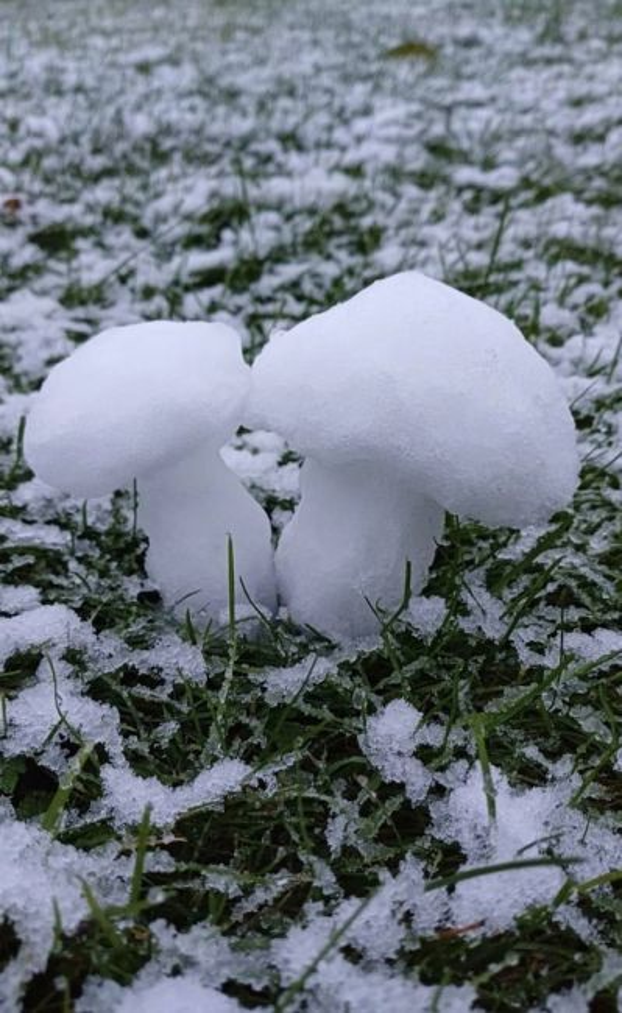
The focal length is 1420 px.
Can you tell if the small snow mushroom at (x=404, y=440) is closer to the camera than pixel (x=607, y=508)?
[a] Yes [b] No
[a]

What distance is the mushroom stem at (x=354, y=547) from the camera at?
[a] 247 mm [b] 122 mm [c] 502 mm
[c]

Looking at this photo, what's the depth of pixel (x=337, y=479)?
[a] 263 mm [b] 74 mm [c] 139 mm [d] 495 mm
[d]

Estimate how far from the lens pixel (x=304, y=694) is.
[a] 488 mm [b] 263 mm
[a]

